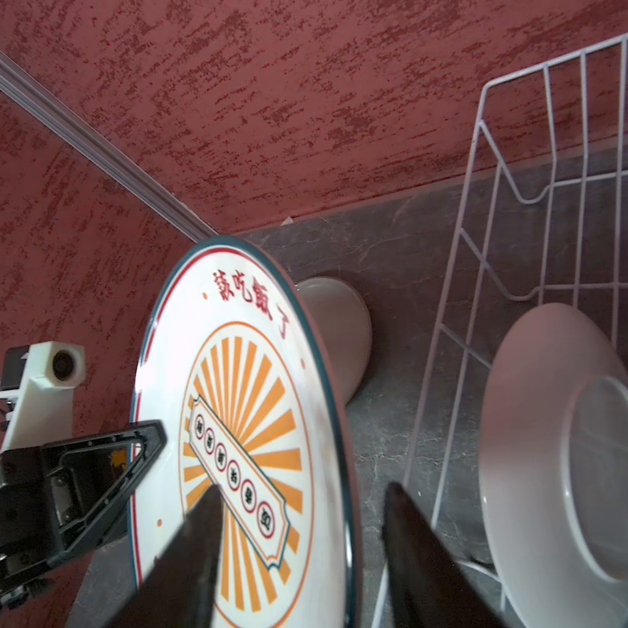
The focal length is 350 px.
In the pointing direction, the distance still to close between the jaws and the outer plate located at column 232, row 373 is 7.9 cm.
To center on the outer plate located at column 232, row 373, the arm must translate left.
